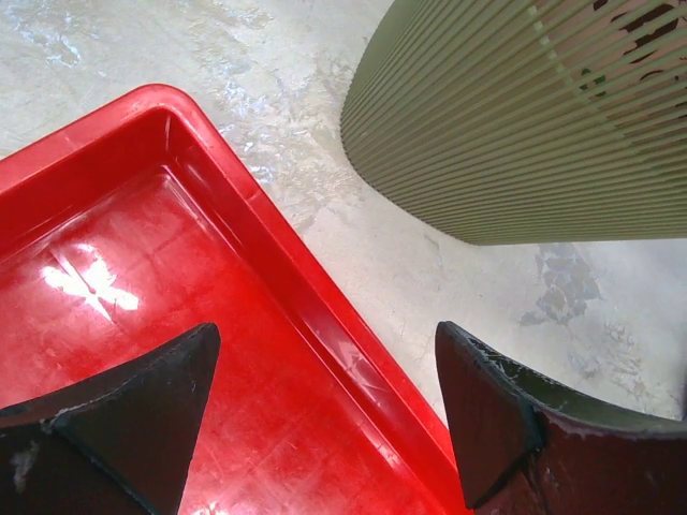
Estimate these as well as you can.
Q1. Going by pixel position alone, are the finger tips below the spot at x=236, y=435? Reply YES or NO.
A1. NO

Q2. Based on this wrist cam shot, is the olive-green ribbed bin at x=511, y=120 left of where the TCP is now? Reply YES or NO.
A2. NO

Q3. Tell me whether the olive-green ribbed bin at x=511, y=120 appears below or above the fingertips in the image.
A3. above

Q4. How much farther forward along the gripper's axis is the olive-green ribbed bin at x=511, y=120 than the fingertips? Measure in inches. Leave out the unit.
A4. 4.0

